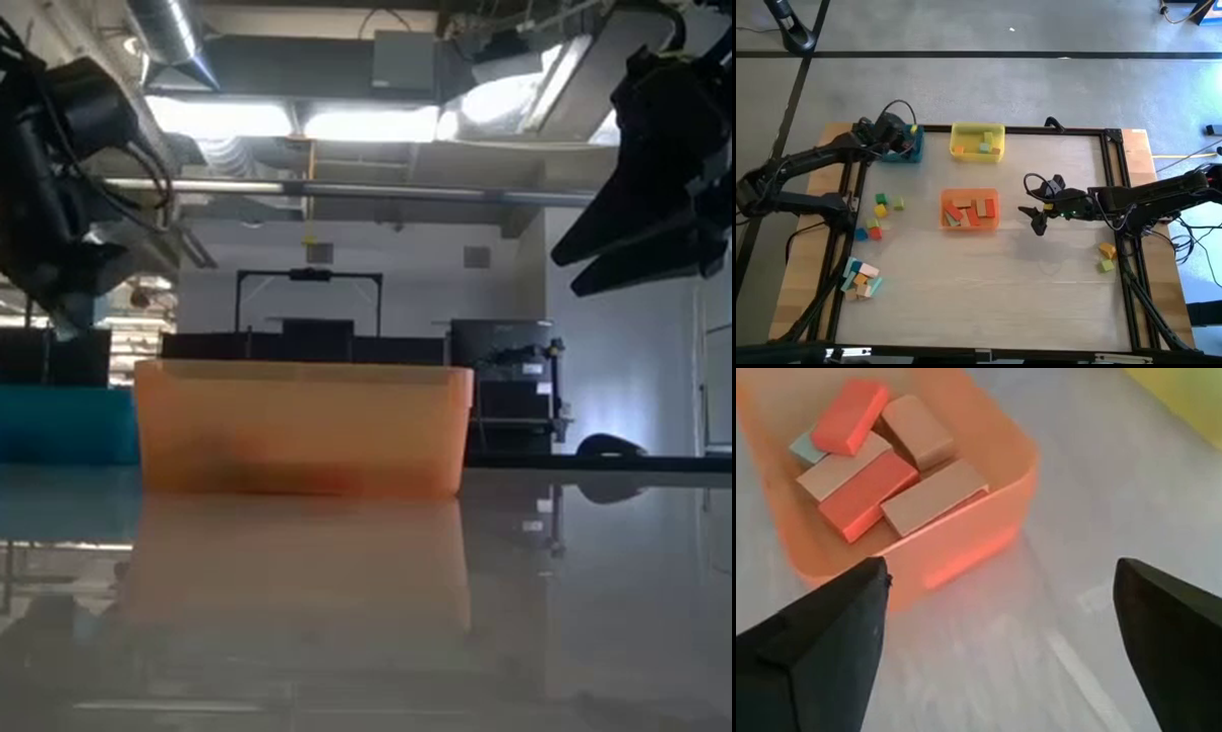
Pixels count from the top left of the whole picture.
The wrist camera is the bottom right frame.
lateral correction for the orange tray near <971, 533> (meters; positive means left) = 0.004
